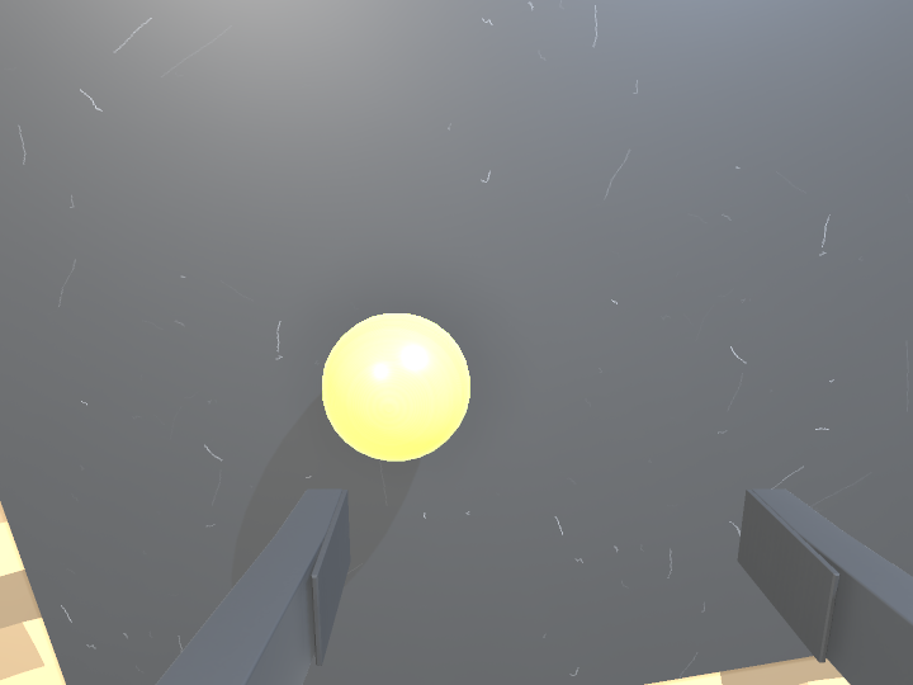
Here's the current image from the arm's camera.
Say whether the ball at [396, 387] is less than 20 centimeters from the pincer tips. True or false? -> True
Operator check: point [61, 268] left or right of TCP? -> The answer is left.
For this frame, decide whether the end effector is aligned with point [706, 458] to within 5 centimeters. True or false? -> False
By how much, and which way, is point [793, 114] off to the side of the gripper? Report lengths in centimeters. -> About 13.1 centimeters right, I think.
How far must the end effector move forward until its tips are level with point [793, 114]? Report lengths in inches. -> Still 5.7 inches.
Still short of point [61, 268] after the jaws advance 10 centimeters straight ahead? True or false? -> True
